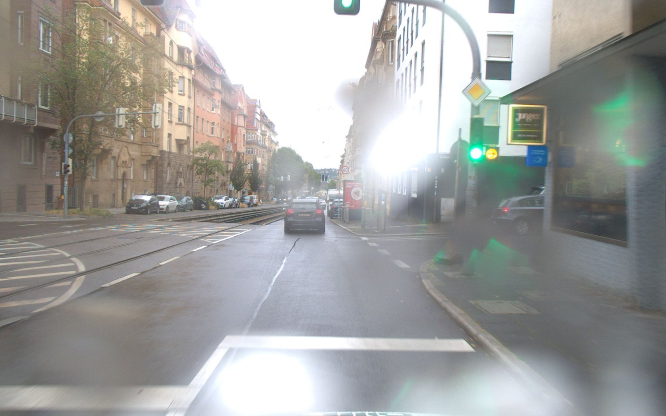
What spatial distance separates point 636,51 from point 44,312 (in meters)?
8.57

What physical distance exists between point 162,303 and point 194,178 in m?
68.3

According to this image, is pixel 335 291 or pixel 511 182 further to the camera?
pixel 511 182

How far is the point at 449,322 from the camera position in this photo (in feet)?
24.2

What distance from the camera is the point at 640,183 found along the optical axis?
7.57 meters

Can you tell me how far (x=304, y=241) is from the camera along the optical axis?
19371 mm

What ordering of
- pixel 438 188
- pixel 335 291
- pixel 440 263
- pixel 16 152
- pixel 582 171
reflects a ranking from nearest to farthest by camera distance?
pixel 335 291 → pixel 582 171 → pixel 440 263 → pixel 438 188 → pixel 16 152

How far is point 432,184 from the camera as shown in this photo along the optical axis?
2678 cm

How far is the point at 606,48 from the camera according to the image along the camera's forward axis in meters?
7.73

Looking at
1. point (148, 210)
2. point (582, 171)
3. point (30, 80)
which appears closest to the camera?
point (582, 171)

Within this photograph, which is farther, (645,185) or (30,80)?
(30,80)

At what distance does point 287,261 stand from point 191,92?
58.7 metres

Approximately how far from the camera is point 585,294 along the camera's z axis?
29.5 feet

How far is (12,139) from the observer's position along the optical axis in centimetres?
3222

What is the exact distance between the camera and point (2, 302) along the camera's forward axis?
25.2 feet

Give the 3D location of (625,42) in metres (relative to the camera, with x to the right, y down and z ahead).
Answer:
(3.71, -2.00, 7.24)

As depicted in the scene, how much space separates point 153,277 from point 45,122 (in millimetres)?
27956

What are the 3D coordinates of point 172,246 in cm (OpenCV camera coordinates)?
(-498, 119, 1685)

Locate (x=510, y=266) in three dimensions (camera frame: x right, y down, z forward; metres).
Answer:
(3.80, 1.30, 12.41)

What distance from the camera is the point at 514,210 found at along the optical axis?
20218mm

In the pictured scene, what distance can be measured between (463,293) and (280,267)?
15.7 ft

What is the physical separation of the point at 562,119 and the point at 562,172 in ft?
3.36

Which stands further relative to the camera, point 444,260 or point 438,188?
point 438,188
